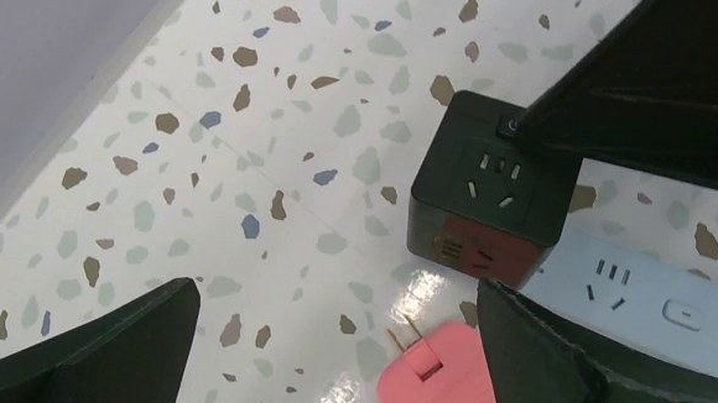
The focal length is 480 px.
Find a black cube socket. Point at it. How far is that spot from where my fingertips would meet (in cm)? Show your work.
Where the fingertips would meet: at (335, 288), depth ≈ 14.8 cm
Black cube socket: at (490, 199), depth ≈ 19.2 cm
Forward = object depth - fingertip depth = 19.2 - 14.8 = 4.4 cm
Right of the fingertips ≈ 5.9 cm
Down from the fingertips ≈ -2.8 cm
Distance = sqrt(forward^2 + right^2 + down^2) = sqrt(4.4^2 + 5.9^2 + (-2.8)^2) = 7.9 cm
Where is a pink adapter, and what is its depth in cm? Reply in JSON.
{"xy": [435, 390], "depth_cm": 25.4}
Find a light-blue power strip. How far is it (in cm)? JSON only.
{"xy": [657, 309], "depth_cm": 23.4}
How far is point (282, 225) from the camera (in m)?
0.30
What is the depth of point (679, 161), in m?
0.15
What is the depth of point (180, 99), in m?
0.33
